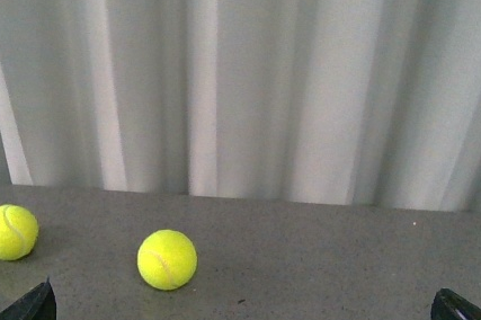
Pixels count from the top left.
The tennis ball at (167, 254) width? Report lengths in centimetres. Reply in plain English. Around 6.7 cm, I'd say.
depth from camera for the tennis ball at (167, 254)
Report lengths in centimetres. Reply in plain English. Depth: 49.9 cm.
